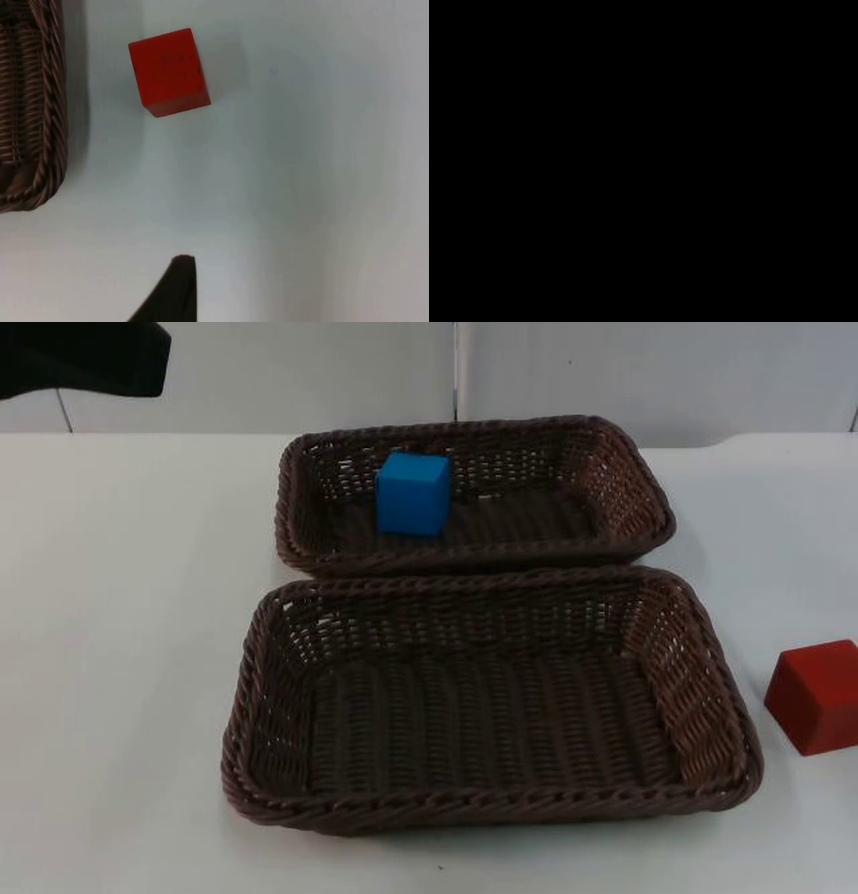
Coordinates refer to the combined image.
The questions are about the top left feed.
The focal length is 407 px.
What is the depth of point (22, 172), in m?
0.330
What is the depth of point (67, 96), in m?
0.357
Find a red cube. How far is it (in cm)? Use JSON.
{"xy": [168, 70], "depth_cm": 30.3}
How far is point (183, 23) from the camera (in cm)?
35.5
